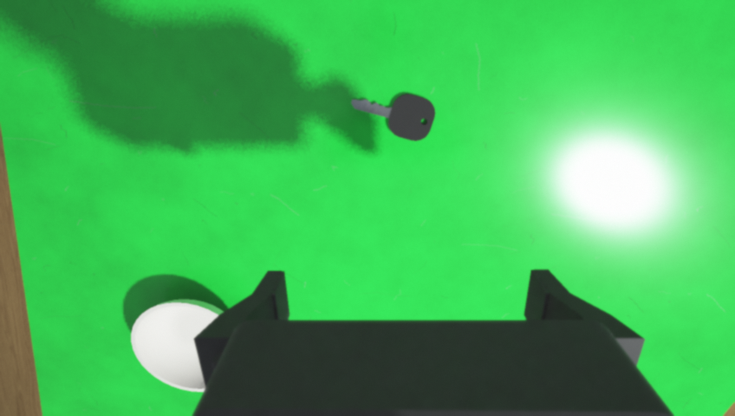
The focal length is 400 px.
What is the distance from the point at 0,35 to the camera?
0.25 meters

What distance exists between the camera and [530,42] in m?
0.24

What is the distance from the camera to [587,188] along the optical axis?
0.27 m

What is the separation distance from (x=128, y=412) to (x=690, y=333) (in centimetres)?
48.9

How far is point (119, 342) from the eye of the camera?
343 mm

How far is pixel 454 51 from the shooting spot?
0.24 meters

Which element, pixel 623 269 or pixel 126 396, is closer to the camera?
pixel 623 269

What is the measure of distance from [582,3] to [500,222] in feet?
0.46

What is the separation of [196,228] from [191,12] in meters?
0.14

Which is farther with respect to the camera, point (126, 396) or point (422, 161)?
point (126, 396)

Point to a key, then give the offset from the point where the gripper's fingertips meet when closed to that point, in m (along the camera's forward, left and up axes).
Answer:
[403,115], offset (0.075, -0.006, 0.095)

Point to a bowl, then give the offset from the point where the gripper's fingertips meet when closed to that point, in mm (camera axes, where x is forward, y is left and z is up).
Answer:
(172,341), offset (156, 177, -73)

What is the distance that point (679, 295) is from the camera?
0.989 feet

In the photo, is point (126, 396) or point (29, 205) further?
point (126, 396)

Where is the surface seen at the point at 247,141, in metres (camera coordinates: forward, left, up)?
(0.267, 0.079, 0.044)

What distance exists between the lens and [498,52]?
9.39 inches

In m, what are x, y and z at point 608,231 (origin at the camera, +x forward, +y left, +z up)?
(0.283, -0.169, -0.017)

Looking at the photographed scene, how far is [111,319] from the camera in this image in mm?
333

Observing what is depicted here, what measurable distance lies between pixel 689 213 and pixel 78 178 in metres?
0.42
